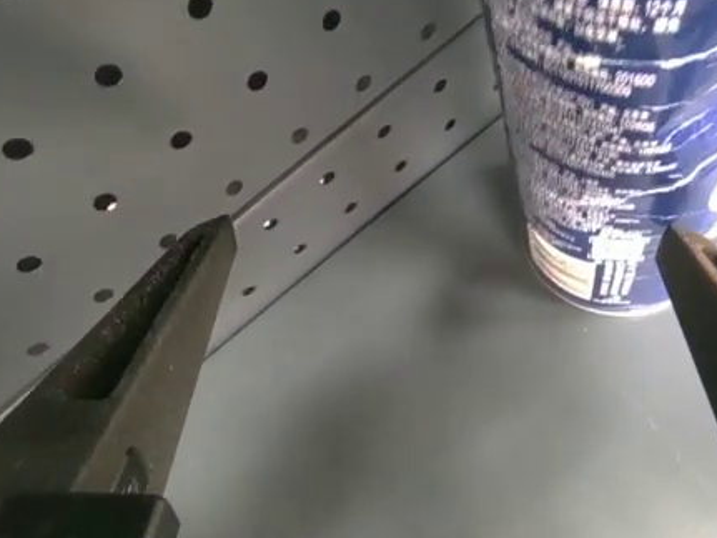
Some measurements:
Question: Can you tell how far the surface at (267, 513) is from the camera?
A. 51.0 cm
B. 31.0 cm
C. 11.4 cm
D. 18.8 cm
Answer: D

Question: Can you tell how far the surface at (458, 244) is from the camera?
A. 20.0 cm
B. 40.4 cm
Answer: A

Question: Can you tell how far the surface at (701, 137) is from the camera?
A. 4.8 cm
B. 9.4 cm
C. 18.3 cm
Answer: B

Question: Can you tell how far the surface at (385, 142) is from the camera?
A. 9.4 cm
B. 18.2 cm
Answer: B

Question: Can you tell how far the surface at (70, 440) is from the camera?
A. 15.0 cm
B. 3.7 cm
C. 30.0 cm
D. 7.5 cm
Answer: D

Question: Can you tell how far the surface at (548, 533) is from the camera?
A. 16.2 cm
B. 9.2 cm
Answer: A

